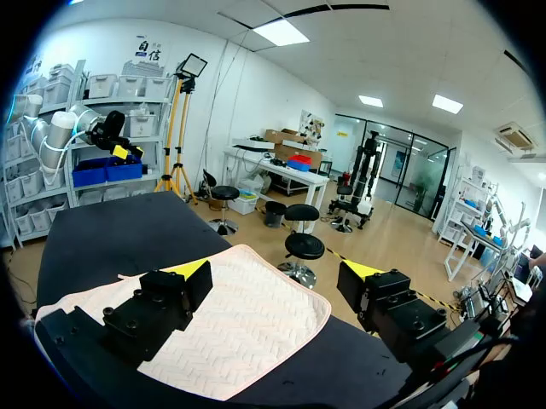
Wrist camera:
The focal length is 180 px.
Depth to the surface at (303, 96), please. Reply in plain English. Seen from the camera, the surface at (303, 96) lies at a depth of 3.37 m.
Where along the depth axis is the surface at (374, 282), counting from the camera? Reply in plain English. Along the camera's viewing axis, the surface at (374, 282) is 0.07 m out.
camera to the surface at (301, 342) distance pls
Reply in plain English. The estimated depth of the surface at (301, 342) from the camera is 0.27 m.
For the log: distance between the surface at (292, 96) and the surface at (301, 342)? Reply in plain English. The distance separating the surface at (292, 96) and the surface at (301, 342) is roughly 3.74 m.
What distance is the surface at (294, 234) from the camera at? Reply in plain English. The surface at (294, 234) appears at a camera distance of 1.39 m.
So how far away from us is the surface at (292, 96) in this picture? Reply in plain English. The surface at (292, 96) appears at a camera distance of 3.14 m.
